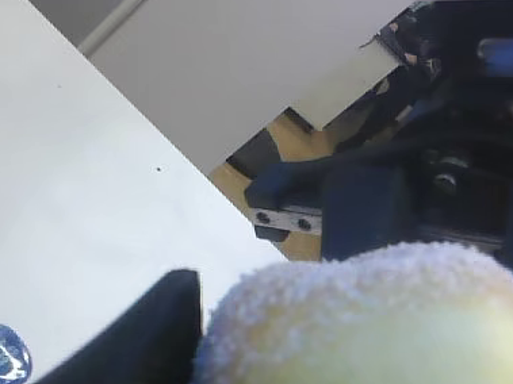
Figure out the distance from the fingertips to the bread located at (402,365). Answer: The gap is 4.7 cm.
